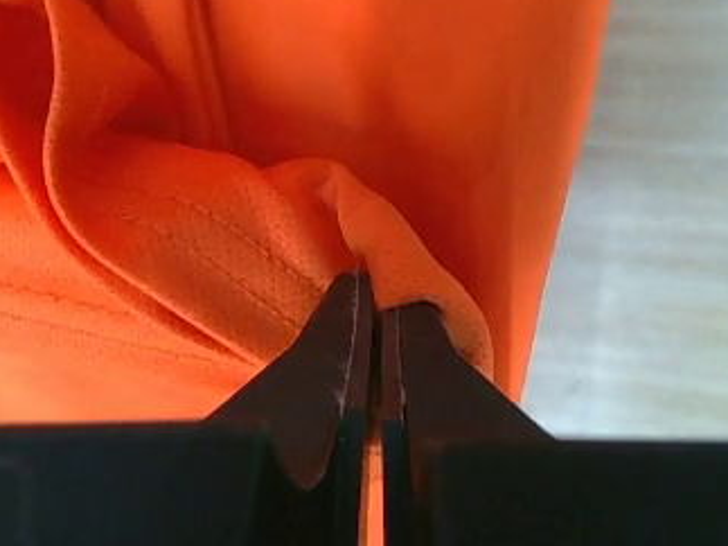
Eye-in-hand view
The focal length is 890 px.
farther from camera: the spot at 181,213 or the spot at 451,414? The spot at 181,213.
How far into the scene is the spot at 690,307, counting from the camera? Approx. 17 centimetres.
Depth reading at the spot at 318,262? Approx. 14 centimetres.
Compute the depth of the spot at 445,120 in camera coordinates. Approx. 14 centimetres.
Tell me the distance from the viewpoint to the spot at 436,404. Approx. 9 centimetres.
